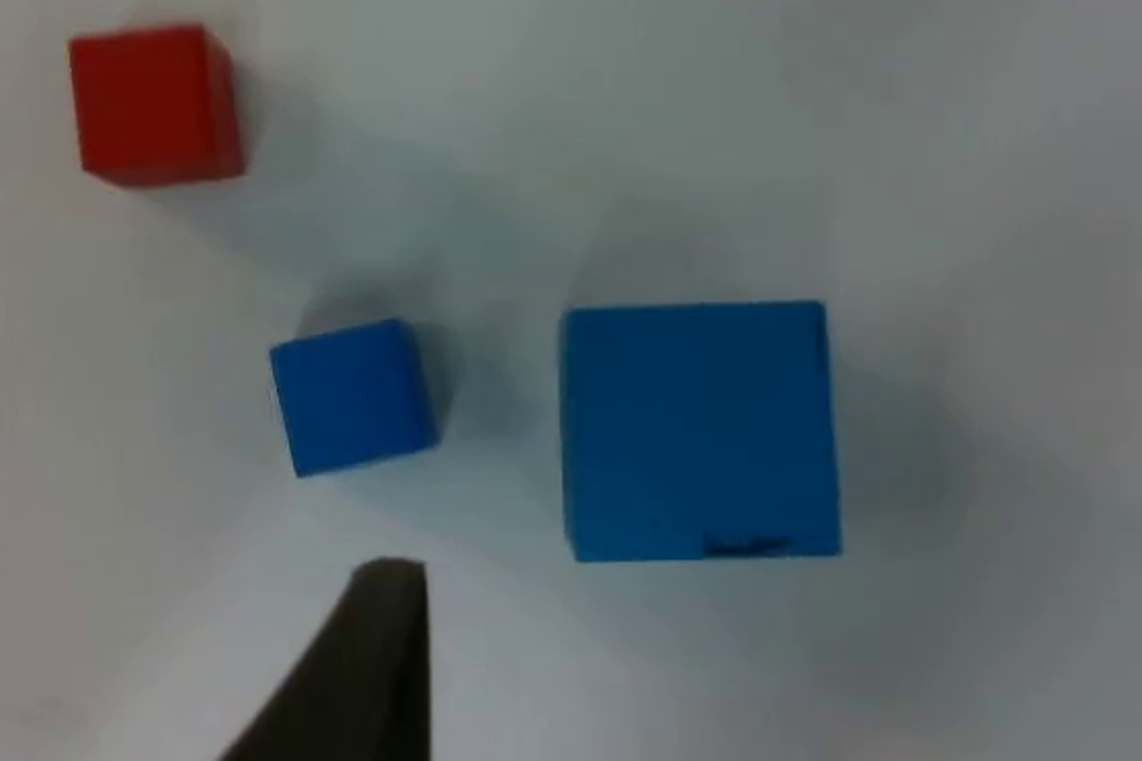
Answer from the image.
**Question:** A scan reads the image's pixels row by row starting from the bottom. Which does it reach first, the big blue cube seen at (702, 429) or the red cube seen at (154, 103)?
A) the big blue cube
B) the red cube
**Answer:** A)

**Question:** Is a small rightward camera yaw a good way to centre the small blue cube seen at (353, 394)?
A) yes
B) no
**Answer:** B)

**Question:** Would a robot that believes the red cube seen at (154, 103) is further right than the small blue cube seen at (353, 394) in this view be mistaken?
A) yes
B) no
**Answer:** A)

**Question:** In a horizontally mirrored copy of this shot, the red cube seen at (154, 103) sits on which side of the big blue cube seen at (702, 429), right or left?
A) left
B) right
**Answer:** B)

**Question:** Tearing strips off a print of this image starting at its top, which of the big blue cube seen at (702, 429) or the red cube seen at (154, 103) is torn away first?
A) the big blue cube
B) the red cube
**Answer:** B)

